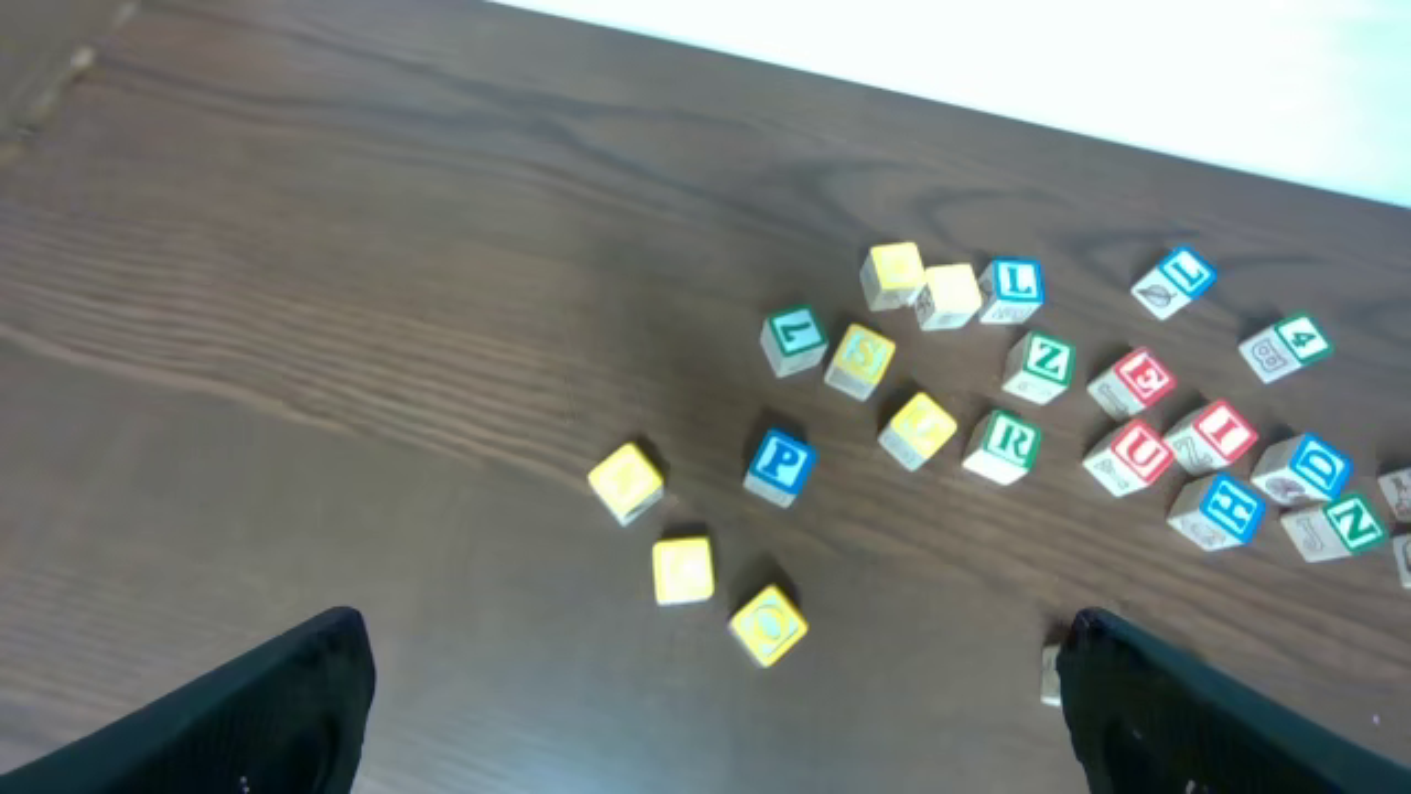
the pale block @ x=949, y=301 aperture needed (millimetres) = 38
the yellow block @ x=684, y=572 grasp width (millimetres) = 30
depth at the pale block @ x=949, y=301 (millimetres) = 443
